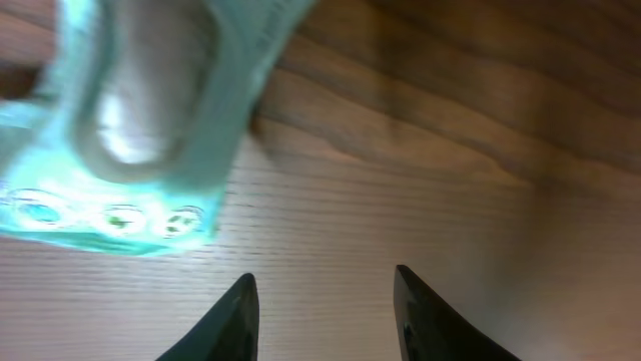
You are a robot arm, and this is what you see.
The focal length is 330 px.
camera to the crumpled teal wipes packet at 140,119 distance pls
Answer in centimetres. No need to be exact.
around 7cm
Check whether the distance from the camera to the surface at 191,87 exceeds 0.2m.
no
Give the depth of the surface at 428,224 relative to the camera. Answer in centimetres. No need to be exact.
around 16cm
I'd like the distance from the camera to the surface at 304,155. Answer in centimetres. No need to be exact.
around 13cm
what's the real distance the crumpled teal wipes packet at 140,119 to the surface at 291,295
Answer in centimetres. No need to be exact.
around 12cm
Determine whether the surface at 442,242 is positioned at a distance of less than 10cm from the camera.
no
